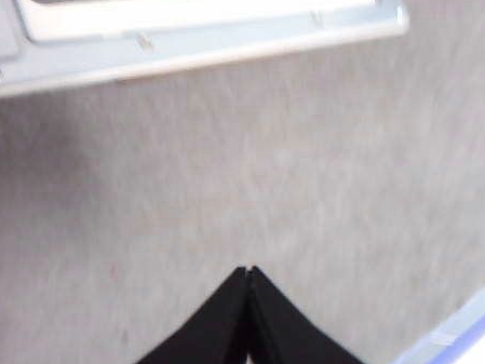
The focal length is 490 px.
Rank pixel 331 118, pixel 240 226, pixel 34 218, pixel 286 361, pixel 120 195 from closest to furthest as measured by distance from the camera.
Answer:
pixel 286 361, pixel 34 218, pixel 120 195, pixel 240 226, pixel 331 118

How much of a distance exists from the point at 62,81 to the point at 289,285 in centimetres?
18.9

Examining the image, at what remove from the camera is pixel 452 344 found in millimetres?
394

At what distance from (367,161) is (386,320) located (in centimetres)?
12.0

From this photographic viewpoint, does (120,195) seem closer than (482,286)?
Yes

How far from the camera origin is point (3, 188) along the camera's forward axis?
25.7 centimetres

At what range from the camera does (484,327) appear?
413 millimetres

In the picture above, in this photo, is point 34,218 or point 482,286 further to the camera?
point 482,286

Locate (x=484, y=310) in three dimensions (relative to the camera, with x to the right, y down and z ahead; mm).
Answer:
(204, 109, 415)

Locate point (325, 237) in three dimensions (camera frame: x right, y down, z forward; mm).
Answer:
(59, 39, 348)

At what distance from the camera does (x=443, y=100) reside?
1.431ft

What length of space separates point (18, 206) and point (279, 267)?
0.162 metres

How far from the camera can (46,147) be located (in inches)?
10.68

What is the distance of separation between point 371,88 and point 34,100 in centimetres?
25.4

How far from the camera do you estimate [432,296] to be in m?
0.387

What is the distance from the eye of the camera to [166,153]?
304 millimetres

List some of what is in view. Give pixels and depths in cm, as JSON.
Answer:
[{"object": "table", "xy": [217, 161], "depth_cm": 31.9}]

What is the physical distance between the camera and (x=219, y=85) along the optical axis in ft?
1.085
